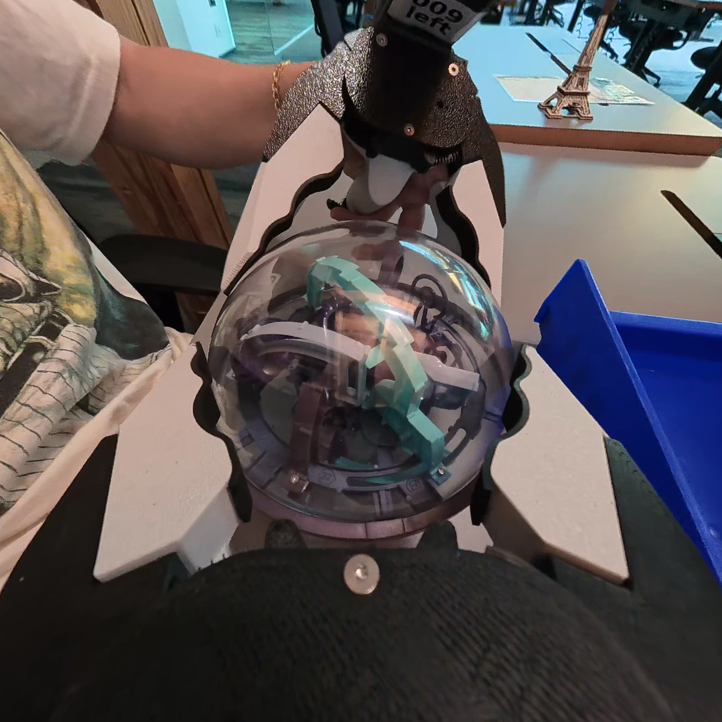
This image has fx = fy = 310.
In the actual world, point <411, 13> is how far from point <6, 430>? The segment joining point <411, 13> and point <6, 430> has a length of 35.1 centimetres.
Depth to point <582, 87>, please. Seen from the camera, point <582, 87> lies at a depth of 57.4 centimetres.
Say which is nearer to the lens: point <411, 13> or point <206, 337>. Out of point <411, 13> and point <206, 337>, closest to the camera is point <411, 13>.
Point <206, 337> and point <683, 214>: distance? Point <683, 214> lies at a distance from point <206, 337> of about 65.2 centimetres.
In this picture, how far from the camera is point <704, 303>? The camera depth at point <704, 303> is 32.9 centimetres.
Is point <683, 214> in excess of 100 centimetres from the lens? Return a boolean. false
